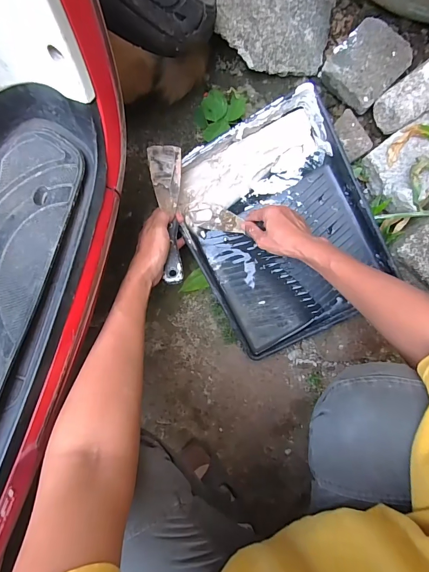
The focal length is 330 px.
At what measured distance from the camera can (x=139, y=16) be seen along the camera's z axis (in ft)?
1.109

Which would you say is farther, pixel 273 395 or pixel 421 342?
pixel 273 395

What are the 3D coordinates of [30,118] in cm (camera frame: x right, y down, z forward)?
(-17.0, -15.4, 30.6)

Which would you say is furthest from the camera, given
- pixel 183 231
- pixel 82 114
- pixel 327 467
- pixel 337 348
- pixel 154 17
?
pixel 337 348

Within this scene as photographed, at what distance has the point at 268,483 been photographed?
618 mm

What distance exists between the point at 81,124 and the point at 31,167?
0.240 ft

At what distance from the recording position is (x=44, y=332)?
0.305 meters

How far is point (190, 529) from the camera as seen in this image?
13.60 inches

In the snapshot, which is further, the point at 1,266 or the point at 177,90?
the point at 177,90

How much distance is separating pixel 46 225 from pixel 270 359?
453 mm

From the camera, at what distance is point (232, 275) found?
0.585 metres

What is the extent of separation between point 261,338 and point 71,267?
1.245 ft

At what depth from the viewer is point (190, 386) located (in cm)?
62.3

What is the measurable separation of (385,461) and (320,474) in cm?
7.7

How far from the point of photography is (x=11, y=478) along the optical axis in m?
0.304

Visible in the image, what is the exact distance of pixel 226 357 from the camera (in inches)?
24.55

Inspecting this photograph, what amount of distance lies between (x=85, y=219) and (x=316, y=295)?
406 millimetres

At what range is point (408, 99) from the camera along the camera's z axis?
0.511 meters

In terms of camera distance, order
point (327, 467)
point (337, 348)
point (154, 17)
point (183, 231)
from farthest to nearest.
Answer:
point (337, 348), point (183, 231), point (154, 17), point (327, 467)

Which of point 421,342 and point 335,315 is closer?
point 421,342

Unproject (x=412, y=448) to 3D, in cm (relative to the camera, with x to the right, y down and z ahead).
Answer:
(15.3, 12.6, 25.7)

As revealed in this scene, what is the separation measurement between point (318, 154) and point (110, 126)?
381mm

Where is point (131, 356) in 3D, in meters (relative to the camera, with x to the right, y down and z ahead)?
(-0.089, 0.074, 0.353)
